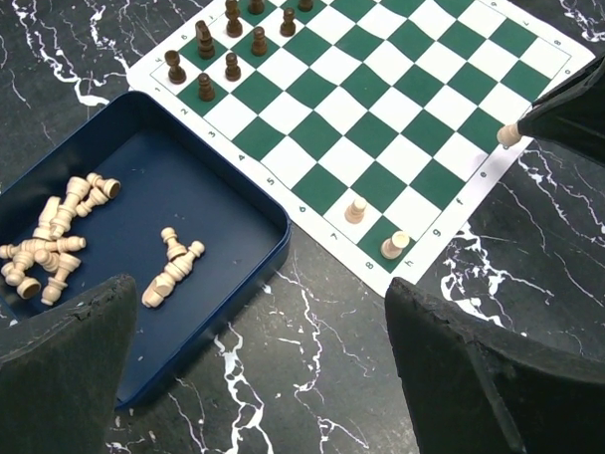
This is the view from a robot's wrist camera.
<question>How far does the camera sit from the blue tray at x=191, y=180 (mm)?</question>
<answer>Depth: 375 millimeters.</answer>
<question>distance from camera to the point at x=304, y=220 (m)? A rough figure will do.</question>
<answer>About 0.37 meters.</answer>
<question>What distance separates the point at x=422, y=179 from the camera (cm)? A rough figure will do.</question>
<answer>Maybe 39 centimeters.</answer>
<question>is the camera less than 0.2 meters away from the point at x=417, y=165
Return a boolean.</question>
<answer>false</answer>
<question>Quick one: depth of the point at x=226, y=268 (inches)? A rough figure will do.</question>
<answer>Roughly 14 inches from the viewpoint.</answer>
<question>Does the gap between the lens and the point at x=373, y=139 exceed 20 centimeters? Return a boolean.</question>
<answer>true</answer>
